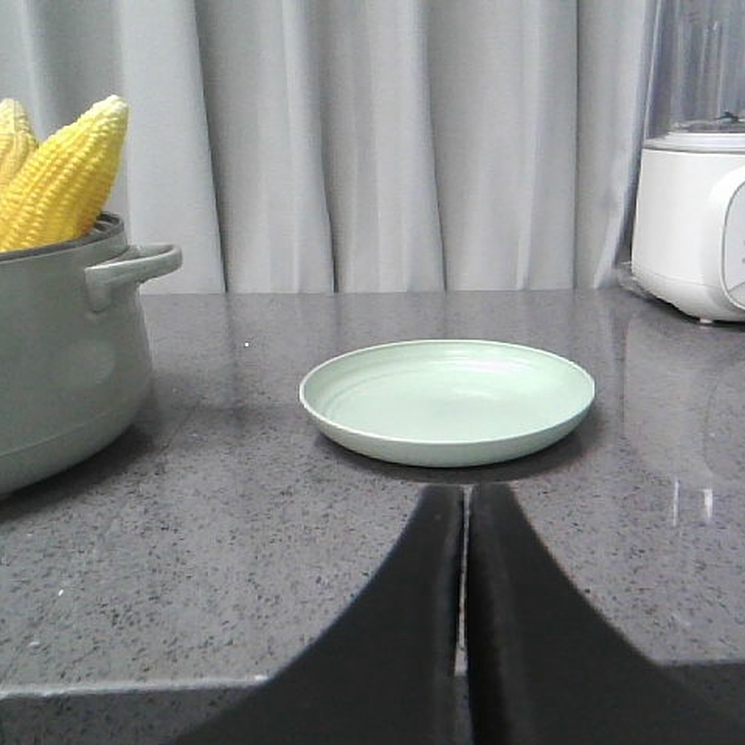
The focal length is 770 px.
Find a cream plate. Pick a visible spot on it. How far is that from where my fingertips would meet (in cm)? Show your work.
Where the fingertips would meet: at (468, 541), depth ≈ 12.0 cm
Cream plate: at (432, 402), depth ≈ 52.8 cm
Forward = object depth - fingertip depth = 52.8 - 12.0 = 40.8 cm
Right of the fingertips ≈ -2.5 cm
Down from the fingertips ≈ 0.6 cm
Straight-line distance = √(forward² + right² + down²) = √(40.8² + (-2.5)² + 0.6²) = 40.9 cm
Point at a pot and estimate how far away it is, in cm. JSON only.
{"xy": [59, 340], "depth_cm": 39.8}
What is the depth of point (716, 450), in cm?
47.5
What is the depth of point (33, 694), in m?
0.283
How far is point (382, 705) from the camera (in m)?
0.063
